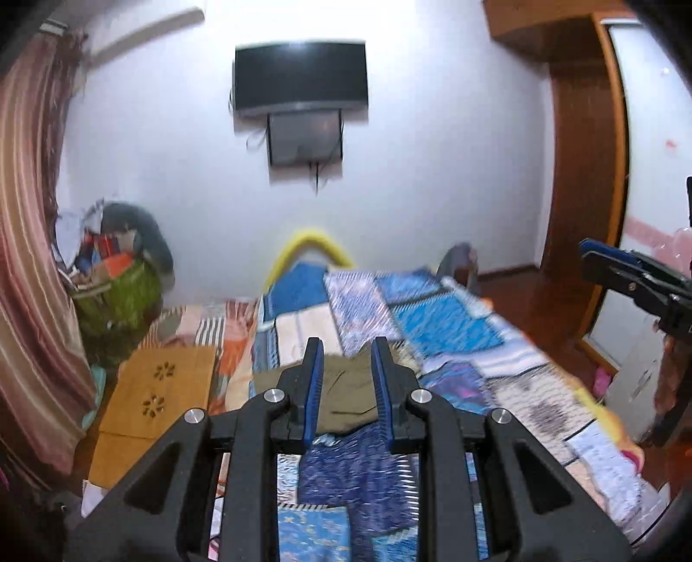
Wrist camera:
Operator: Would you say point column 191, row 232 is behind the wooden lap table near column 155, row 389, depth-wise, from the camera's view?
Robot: yes
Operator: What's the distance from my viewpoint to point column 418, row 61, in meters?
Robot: 1.194 meters
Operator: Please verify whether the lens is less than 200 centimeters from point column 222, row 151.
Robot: yes
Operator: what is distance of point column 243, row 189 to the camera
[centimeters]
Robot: 133.5 centimeters
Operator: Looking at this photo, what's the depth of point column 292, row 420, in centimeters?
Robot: 6.8 centimeters
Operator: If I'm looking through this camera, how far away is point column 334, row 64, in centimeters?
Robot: 107.9 centimeters
